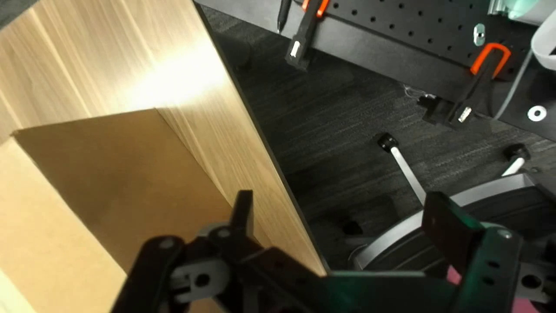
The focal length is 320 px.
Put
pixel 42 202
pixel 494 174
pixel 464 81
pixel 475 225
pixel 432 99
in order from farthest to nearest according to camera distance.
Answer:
pixel 494 174
pixel 432 99
pixel 464 81
pixel 42 202
pixel 475 225

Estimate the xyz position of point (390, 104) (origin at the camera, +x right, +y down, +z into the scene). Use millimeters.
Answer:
(411, -200, 1179)

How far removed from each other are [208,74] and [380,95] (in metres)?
0.82

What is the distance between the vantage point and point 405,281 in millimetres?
94

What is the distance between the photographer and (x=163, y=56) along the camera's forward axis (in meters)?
0.54

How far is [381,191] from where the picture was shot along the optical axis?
4.153 ft

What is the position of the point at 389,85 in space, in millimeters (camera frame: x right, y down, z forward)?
(403, -264, 1163)

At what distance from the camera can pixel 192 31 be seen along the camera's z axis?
523mm

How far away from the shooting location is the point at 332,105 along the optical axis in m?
1.23

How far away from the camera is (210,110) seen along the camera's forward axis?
1.802ft

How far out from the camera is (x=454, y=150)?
1171 millimetres

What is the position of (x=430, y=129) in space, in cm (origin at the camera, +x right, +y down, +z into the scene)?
(55.6, -10.6, 117.2)

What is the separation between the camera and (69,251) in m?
0.33

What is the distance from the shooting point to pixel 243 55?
3.861 feet

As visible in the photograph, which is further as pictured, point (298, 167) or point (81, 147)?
point (298, 167)

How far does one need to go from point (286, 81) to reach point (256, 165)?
2.480 feet

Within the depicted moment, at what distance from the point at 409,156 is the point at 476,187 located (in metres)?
0.52

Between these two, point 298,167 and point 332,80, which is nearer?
point 332,80

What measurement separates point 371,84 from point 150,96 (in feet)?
2.78

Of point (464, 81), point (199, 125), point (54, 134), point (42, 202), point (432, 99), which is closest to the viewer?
point (42, 202)

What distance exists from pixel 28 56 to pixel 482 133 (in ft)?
4.32

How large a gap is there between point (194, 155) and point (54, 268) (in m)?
0.28

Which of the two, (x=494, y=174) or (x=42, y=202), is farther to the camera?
(x=494, y=174)
